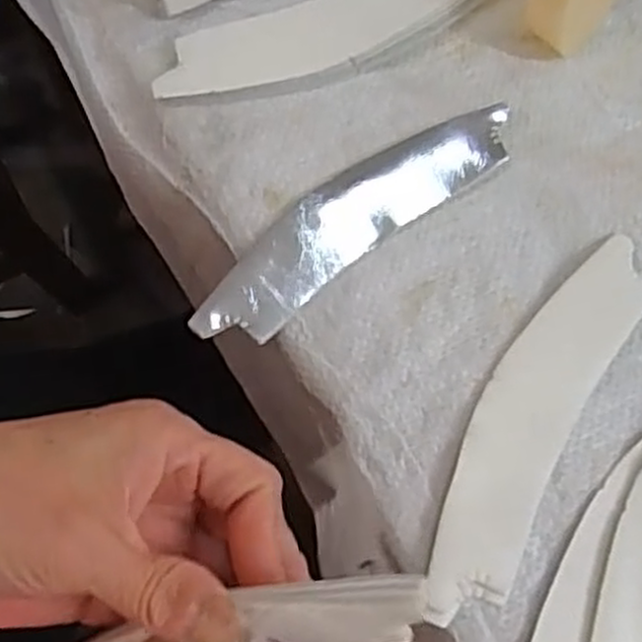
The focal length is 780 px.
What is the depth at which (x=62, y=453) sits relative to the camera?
212mm

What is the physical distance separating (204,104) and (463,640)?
0.768 feet

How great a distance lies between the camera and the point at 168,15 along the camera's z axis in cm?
34.4

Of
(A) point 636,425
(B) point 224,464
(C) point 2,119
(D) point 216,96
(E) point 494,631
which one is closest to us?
(B) point 224,464

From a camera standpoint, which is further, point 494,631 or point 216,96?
point 216,96

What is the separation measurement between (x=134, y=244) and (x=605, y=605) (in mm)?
882

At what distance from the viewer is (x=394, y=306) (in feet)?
1.012

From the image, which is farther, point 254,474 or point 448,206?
point 448,206

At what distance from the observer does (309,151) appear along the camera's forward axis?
328 mm

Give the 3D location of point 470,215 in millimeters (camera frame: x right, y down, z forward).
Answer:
(62, -44, 323)

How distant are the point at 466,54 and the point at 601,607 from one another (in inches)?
9.24

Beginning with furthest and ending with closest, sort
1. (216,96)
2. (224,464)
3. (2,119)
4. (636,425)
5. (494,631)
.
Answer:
(2,119) → (216,96) → (636,425) → (494,631) → (224,464)

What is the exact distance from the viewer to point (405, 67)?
0.348 meters

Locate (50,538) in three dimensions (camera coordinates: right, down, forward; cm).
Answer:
(-7.0, 5.6, 19.9)

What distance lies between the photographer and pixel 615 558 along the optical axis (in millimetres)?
278

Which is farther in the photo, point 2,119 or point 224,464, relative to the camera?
point 2,119

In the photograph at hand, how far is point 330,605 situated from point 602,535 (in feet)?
0.412

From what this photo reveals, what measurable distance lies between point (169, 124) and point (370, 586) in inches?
8.57

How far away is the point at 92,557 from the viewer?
0.657 feet

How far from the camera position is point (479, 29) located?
0.354m

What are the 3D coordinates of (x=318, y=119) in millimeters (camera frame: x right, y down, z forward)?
(-1, -87, 333)

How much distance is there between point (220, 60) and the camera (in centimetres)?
33.0

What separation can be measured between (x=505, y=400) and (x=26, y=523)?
0.174m
